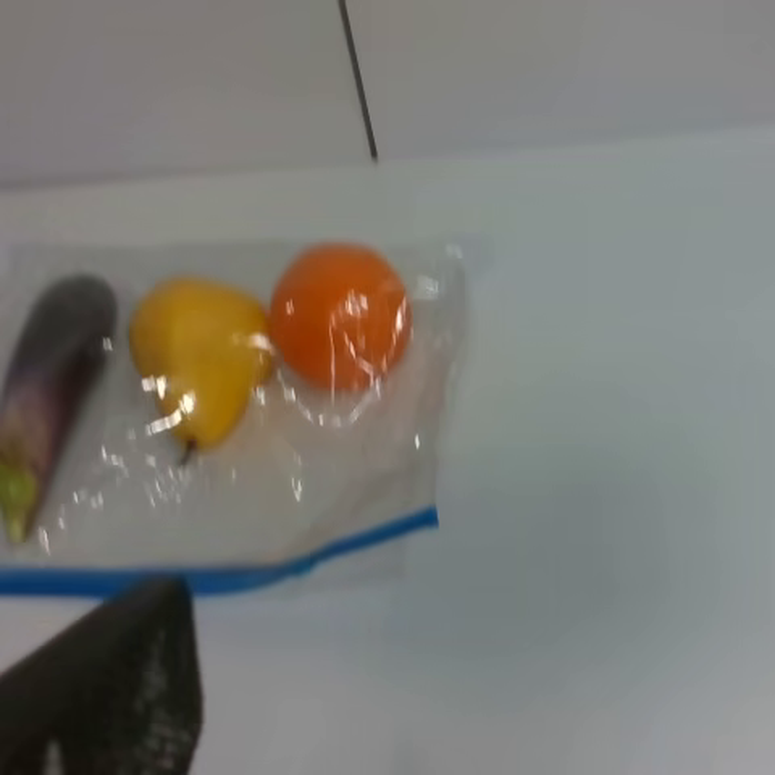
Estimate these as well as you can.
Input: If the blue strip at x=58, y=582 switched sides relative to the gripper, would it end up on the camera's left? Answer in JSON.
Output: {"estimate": "no"}
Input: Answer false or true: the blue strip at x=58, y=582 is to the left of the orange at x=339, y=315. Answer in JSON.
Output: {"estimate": "true"}
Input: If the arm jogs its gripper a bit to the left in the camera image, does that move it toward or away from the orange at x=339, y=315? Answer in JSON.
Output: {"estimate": "toward"}
